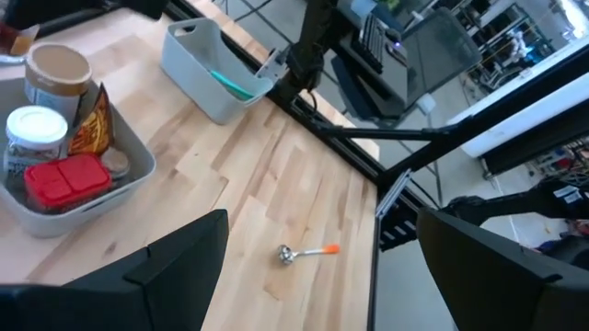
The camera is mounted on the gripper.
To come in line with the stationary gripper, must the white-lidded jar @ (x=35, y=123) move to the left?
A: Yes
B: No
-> B: No
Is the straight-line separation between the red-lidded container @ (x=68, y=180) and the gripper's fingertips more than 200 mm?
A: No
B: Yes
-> B: Yes
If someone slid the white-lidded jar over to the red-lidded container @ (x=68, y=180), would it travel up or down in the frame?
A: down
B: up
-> A: down
